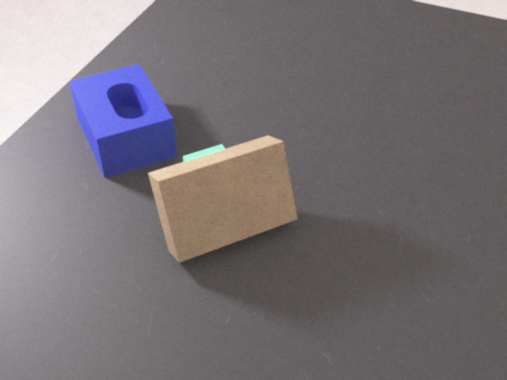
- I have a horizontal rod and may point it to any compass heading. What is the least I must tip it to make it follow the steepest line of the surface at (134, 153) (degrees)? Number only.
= 90
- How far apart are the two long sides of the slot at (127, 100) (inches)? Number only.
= 2
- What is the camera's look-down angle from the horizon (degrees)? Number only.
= 45
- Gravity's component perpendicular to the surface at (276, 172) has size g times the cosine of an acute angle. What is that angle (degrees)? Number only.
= 62
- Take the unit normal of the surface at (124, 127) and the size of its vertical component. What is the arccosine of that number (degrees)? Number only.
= 1
